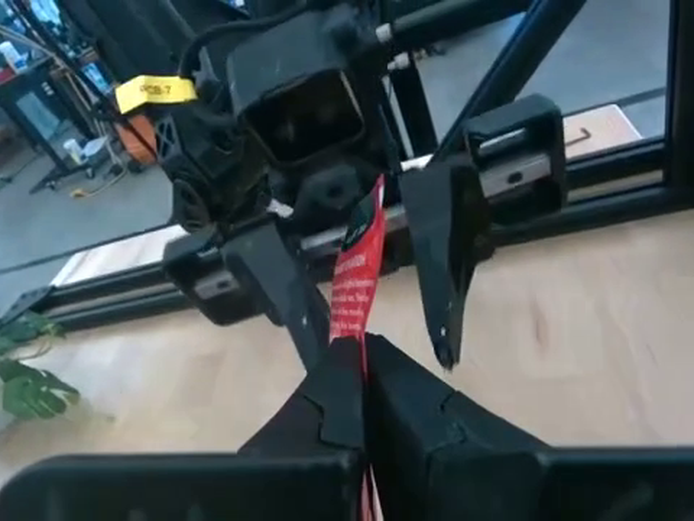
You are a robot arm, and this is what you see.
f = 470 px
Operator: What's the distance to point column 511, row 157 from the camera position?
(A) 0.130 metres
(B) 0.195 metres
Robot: (B) 0.195 metres
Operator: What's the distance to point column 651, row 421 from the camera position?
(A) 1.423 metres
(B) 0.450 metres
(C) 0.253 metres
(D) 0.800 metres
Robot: (C) 0.253 metres
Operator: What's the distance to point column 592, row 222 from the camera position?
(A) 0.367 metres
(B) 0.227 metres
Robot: (A) 0.367 metres
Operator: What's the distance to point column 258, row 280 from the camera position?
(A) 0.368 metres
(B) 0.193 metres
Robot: (B) 0.193 metres
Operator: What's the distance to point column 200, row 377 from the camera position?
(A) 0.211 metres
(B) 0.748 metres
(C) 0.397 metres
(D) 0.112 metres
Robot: (C) 0.397 metres
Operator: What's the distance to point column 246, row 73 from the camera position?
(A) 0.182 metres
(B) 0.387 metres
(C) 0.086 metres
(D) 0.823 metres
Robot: (A) 0.182 metres
